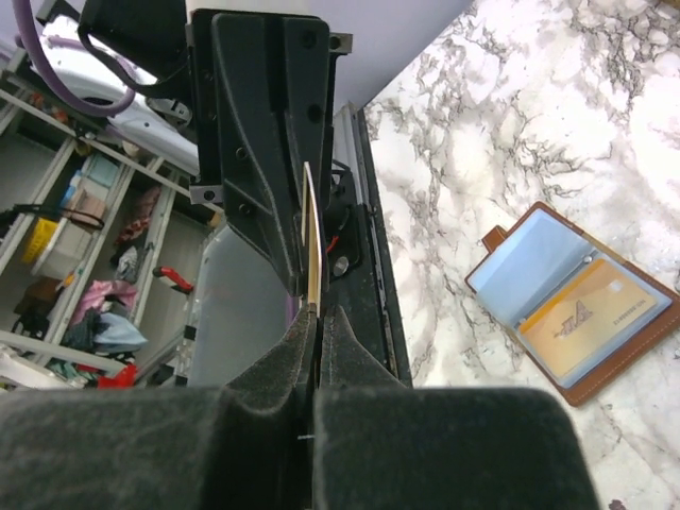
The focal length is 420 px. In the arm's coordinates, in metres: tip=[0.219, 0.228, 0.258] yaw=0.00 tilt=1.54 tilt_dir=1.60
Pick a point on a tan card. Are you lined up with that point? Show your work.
Tan card: at (595, 312)
Going straight down, the gripper lands at: (588, 437)
Error right in the picture ~ 0.038 m
Error up in the picture ~ 0.079 m
Picture right, in the arm's axes = (cos(yaw), sin(yaw)) = (cos(0.00), sin(0.00)) = (1.000, 0.000)
Picture up, in the arm's axes = (-sin(yaw), cos(yaw)) = (0.000, 1.000)
Move = error right * picture right + error up * picture up = 0.038 * (1.000, 0.000) + 0.079 * (0.000, 1.000) = (0.038, 0.079) m
Goal = tip + move = (0.219, 0.228) + (0.038, 0.079) = (0.257, 0.307) m
Length of the move = sqrt(0.038**2 + 0.079**2) = 0.088 m
Lined up (within 0.02 m)? 0.088 >= 0.02, so no
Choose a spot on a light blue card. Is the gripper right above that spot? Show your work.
Light blue card: at (531, 267)
Going straight down, the gripper lands at: (588, 437)
Error right in the picture ~ 0.007 m (measured in the arm's xy plane; from this camera angle, the point appears left of the landing spot)
Error up in the picture ~ 0.134 m
Picture right, in the arm's axes = (cos(yaw), sin(yaw)) = (cos(0.00), sin(0.00)) = (1.000, 0.000)
Picture up, in the arm's axes = (-sin(yaw), cos(yaw)) = (0.000, 1.000)
Move = error right * picture right + error up * picture up = 0.007 * (1.000, 0.000) + 0.134 * (0.000, 1.000) = (0.007, 0.134) m
Goal = tip + move = (0.219, 0.228) + (0.007, 0.134) = (0.226, 0.362) m
Length of the move = sqrt(0.007**2 + 0.134**2) = 0.134 m
Lined up (within 0.02 m)? 0.134 >= 0.02, so no
